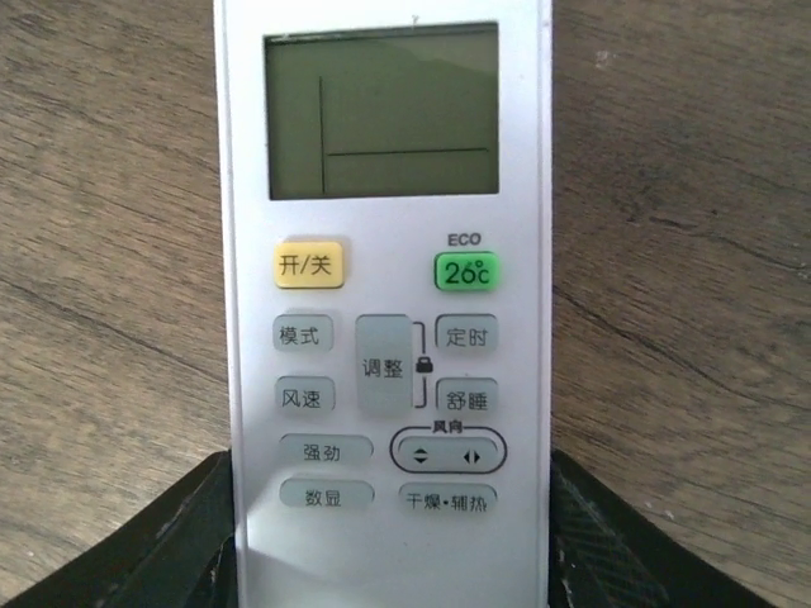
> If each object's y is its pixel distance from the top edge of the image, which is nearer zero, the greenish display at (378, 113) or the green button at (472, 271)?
the greenish display
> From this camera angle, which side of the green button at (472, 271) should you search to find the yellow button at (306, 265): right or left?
left
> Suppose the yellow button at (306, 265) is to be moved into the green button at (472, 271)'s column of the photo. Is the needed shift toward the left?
no
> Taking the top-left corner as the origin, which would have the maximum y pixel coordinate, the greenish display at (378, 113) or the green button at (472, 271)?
the green button
